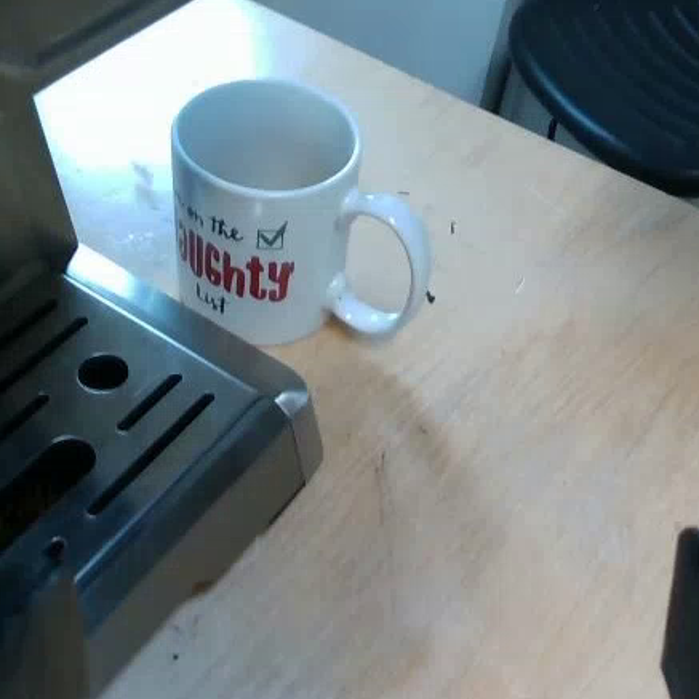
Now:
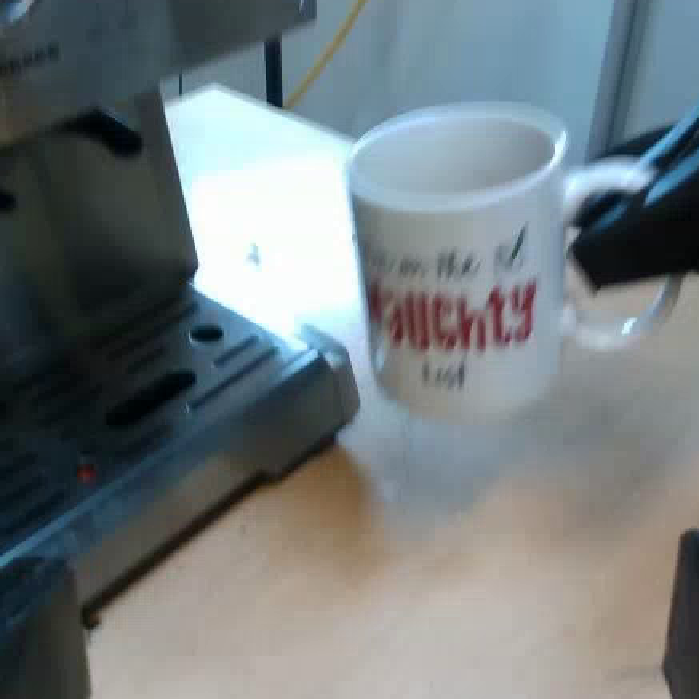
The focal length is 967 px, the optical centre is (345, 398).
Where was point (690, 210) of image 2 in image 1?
out of view
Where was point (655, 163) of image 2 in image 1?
out of view
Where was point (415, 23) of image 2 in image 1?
out of view
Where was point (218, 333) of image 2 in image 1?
[120, 373]
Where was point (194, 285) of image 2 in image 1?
[70, 277]
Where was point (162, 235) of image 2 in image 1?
[23, 215]
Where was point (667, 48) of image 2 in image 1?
out of view
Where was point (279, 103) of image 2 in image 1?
out of view
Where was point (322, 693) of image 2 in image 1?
out of view
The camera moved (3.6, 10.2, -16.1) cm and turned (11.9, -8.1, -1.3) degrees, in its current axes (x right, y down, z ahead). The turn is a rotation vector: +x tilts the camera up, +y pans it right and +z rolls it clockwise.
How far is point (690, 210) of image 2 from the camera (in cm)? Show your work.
Match in image 1: out of view, so can't triangulate
Depth by eye ≈ 32.5 cm
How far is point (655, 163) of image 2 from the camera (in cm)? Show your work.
Match in image 1: out of view, so can't triangulate
Depth by eye ≈ 34.5 cm
